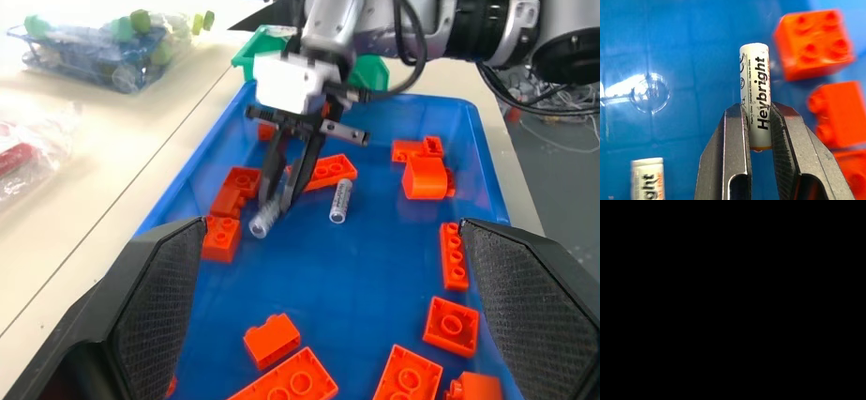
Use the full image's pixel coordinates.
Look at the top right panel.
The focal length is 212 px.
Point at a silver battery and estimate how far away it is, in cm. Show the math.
Location: (754, 97)
Edge pixels: (754, 43), (757, 150)
Apparent size = √((757 − 754)² + (150 − 43)²) = 107 px
True size ≈ 5.0 cm
Depth = focal length × true size / apparent size = 212 × 5.0 / 107 = 9.9 cm
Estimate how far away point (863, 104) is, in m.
0.10
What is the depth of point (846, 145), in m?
0.09
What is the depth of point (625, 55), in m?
0.12
